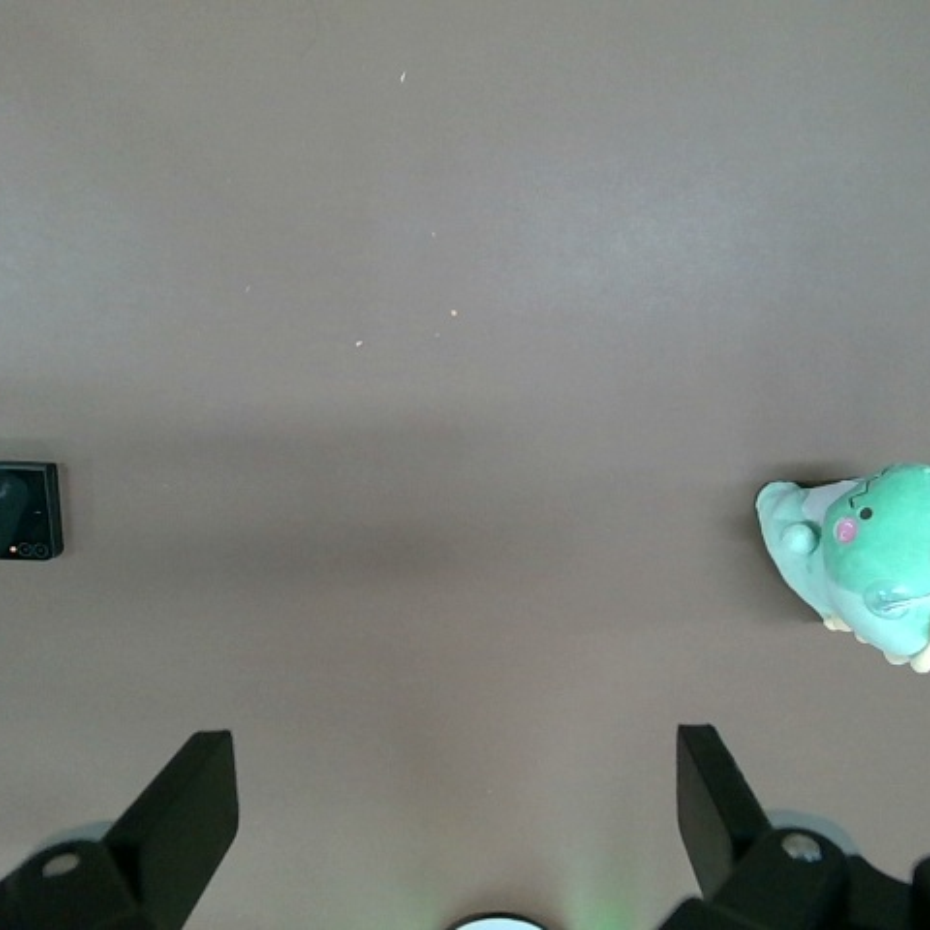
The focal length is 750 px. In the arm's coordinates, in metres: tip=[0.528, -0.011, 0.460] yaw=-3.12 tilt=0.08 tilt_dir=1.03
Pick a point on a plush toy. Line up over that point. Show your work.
Plush toy: pixel (892, 551)
Going straight down, the gripper lands at: (511, 437)
Offset right in the image ~ 0.239 m
Offset up in the image ~ -0.050 m
Image right, in the arm's axes = (cos(yaw), sin(yaw)) = (cos(-3.12), sin(-3.12)) = (-1.000, -0.022)
Image up, in the arm's axes = (-sin(yaw), cos(yaw)) = (0.022, -1.000)
Move = offset right * image right + offset up * image up = 0.239 * (-1.000, -0.022) + (-0.050) * (0.022, -1.000) = (-0.240, 0.045) m
New position = tip + move = (0.528, -0.011) + (-0.240, 0.045) = (0.288, 0.034) m
Length of the move = sqrt((-0.240)**2 + 0.045**2) = 0.244 m
Lined up before moving (within 0.02 m)? 0.244 >= 0.02, so no
